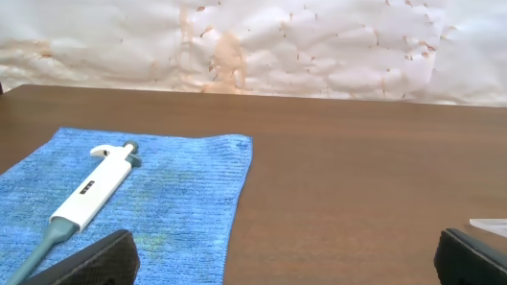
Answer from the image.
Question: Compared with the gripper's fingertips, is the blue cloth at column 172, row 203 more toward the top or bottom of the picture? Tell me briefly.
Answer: The blue cloth at column 172, row 203 is closer to the top edge than the gripper's fingertips.

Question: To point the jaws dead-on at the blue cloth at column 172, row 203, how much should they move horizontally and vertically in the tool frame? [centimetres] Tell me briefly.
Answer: Move 13.4 cm to the left and 15.2 cm down.

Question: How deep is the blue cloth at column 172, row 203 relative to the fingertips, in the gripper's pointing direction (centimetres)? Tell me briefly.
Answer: Approximately 19.9 cm.

